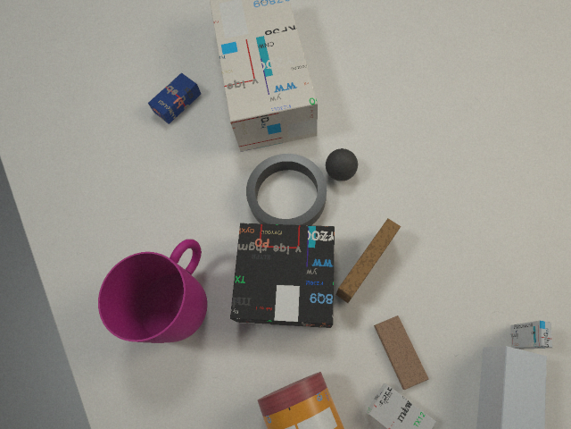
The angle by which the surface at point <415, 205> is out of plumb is 90°.
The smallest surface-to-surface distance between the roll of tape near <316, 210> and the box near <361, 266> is 2.7 inches.
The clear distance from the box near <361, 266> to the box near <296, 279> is 0.2 inches.
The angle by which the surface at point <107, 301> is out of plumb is 0°.
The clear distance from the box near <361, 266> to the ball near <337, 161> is 2.8 inches.
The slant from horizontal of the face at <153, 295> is 0°.
